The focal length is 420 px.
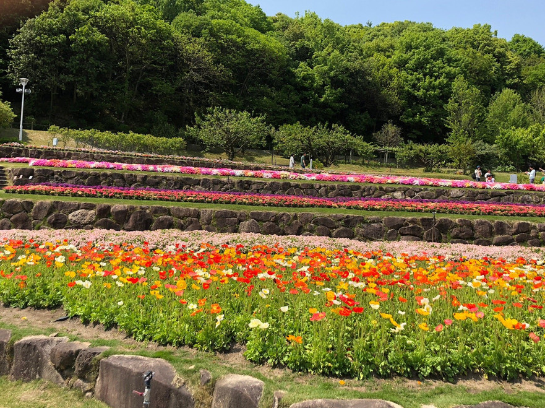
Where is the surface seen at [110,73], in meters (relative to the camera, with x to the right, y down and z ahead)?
(-15.27, -12.24, 38.98)

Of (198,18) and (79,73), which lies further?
(198,18)

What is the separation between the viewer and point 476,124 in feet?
158

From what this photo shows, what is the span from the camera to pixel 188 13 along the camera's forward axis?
156 feet

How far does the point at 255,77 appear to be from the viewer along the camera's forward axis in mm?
47749

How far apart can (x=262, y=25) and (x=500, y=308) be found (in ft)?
194

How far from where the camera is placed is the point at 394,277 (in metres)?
5.23

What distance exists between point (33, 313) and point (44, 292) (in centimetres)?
31

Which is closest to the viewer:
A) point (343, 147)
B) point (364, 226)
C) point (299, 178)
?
point (364, 226)

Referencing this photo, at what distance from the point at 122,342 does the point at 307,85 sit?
160 feet

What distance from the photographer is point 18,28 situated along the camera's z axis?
38.8 meters

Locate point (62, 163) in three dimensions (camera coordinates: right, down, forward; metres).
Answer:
(-8.68, -1.69, 17.13)

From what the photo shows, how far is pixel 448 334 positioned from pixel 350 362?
2.99ft

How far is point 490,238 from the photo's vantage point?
434 inches

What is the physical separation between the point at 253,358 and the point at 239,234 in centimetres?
640

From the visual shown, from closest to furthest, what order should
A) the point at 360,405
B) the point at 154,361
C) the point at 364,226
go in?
the point at 360,405
the point at 154,361
the point at 364,226

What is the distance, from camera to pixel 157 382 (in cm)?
286

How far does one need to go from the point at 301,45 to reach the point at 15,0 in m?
31.5

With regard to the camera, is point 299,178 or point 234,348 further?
point 299,178

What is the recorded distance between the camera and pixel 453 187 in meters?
18.5

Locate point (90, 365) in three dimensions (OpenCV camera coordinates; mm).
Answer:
(-1409, 1245, 3207)

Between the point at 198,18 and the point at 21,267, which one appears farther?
the point at 198,18

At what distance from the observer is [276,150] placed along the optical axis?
131 ft
